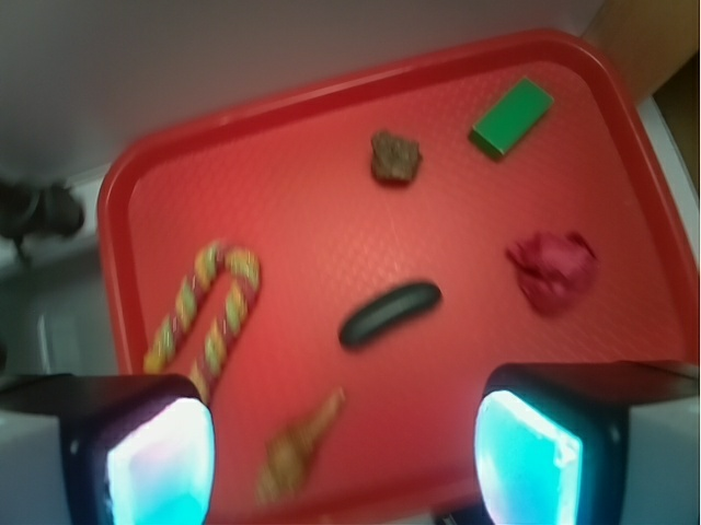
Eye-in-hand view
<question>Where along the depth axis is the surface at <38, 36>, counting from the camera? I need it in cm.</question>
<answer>Approximately 18.4 cm.</answer>
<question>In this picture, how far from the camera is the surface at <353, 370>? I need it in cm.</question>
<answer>Approximately 25.1 cm.</answer>
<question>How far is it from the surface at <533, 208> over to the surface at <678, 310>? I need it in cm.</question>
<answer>Approximately 12.8 cm.</answer>
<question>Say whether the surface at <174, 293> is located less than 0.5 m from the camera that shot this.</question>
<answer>Yes.</answer>
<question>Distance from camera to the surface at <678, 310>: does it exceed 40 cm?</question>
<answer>No.</answer>
